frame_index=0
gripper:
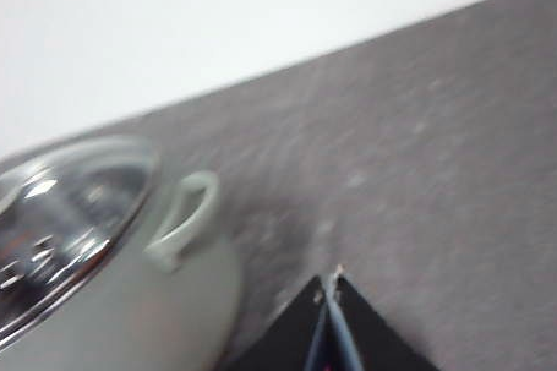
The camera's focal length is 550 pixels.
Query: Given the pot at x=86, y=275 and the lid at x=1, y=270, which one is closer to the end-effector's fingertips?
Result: The pot.
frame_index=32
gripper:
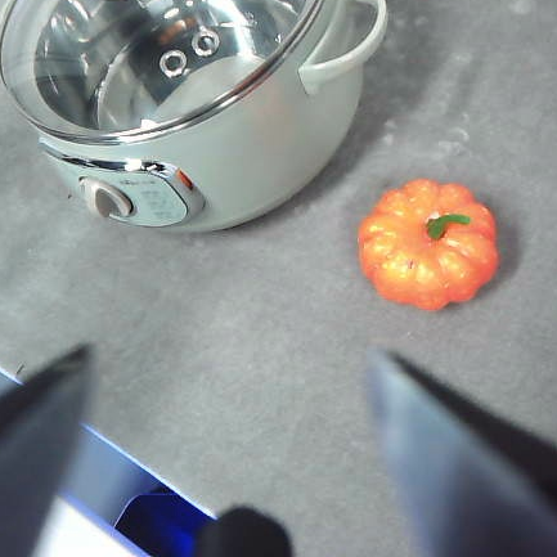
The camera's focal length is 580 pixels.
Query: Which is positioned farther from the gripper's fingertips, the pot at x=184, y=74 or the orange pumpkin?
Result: The pot.
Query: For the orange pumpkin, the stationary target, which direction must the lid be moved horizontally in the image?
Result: Right.
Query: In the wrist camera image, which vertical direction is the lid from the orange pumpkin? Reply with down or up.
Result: Up.
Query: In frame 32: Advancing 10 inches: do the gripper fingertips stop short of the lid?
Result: Yes.
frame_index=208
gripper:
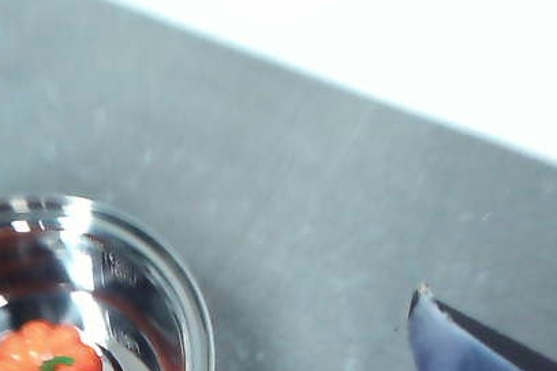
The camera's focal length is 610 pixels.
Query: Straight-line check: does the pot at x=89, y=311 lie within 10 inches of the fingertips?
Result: No.
